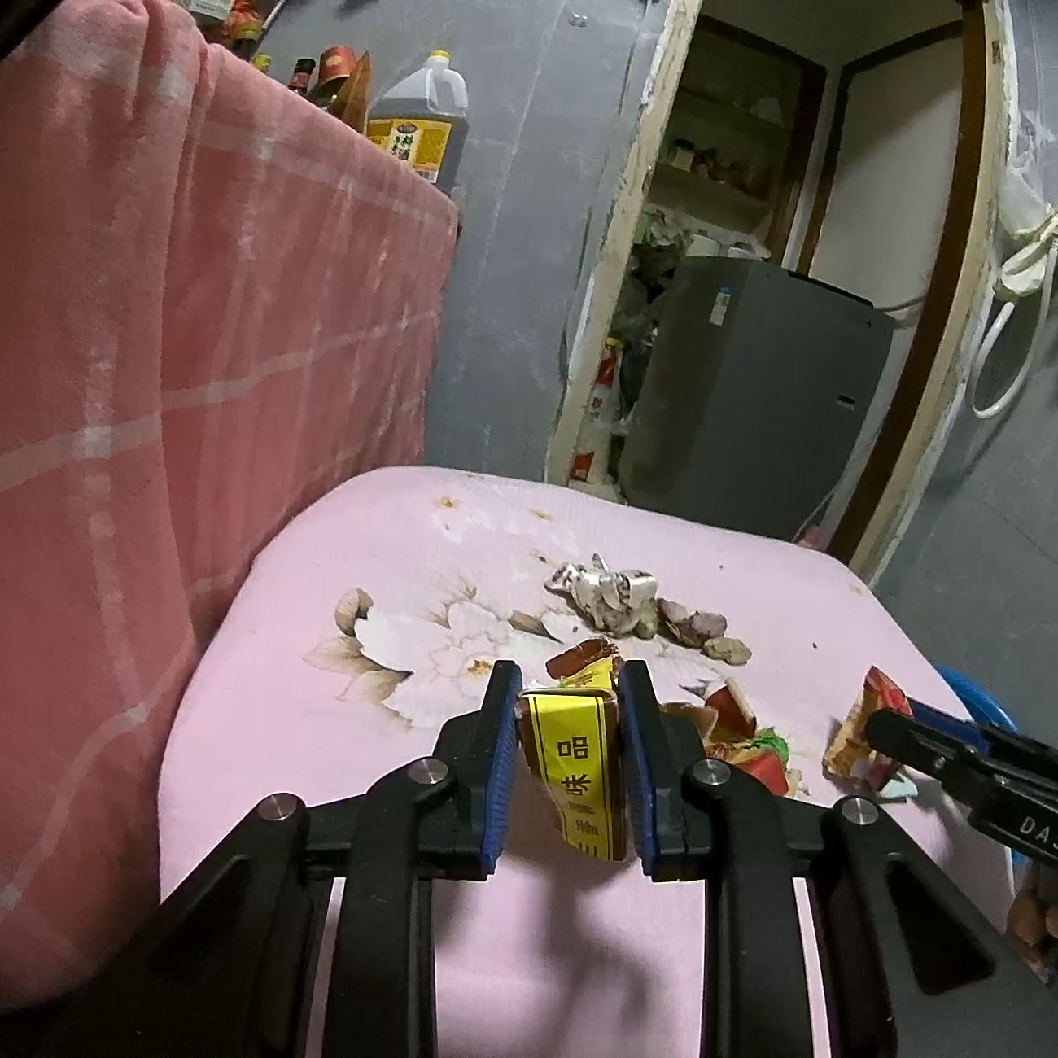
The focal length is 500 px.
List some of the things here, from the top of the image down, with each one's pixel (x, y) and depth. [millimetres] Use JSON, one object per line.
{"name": "dark gray refrigerator", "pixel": [761, 381], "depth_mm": 1104}
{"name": "crumpled silver wrapper", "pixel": [617, 602], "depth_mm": 256}
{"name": "brown dried food piece", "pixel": [646, 626], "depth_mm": 273}
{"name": "brown dried food piece", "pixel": [687, 627], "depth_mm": 272}
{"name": "brown dried food piece", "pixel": [730, 650], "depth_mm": 264}

